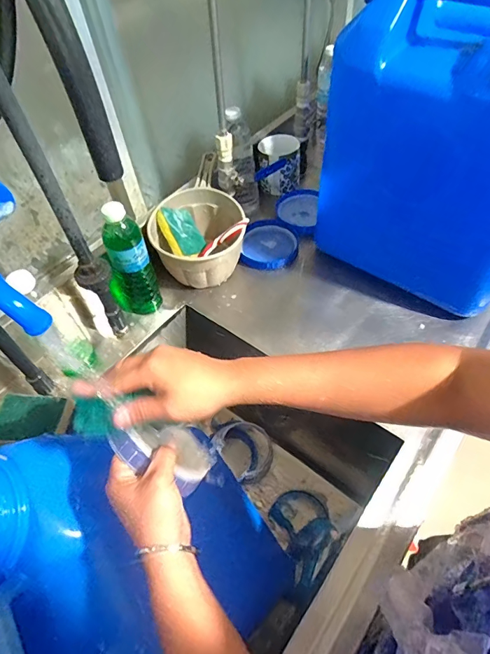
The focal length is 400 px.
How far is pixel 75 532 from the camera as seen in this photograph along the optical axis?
414mm

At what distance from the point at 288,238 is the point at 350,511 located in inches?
22.34

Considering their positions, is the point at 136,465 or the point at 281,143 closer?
the point at 136,465

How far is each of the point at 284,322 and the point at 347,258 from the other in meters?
0.161

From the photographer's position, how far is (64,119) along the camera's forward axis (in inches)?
25.78

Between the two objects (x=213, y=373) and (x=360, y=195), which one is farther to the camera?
(x=360, y=195)

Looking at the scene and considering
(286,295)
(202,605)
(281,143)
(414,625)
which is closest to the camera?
(414,625)

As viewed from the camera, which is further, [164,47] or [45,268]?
[164,47]

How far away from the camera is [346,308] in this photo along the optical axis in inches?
27.33

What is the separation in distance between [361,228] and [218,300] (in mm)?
274

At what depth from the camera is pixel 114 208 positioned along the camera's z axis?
566mm

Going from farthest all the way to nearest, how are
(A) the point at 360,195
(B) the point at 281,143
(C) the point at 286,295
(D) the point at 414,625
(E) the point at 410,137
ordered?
(B) the point at 281,143
(C) the point at 286,295
(A) the point at 360,195
(E) the point at 410,137
(D) the point at 414,625

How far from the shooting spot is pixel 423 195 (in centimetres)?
54.5

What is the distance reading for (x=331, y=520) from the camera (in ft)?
2.629

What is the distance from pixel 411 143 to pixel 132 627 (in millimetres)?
622

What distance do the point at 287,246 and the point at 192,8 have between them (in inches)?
22.80

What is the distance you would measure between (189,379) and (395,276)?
43.9 centimetres

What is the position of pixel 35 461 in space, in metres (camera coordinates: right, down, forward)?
(-0.235, 0.150, 0.445)

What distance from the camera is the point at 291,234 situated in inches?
30.94

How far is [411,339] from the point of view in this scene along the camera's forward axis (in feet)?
2.168

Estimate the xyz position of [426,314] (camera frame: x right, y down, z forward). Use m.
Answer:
(0.309, -0.022, 0.675)

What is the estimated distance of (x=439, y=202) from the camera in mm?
541

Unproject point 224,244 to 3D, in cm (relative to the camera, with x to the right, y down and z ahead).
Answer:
(-3.6, -14.2, 68.6)
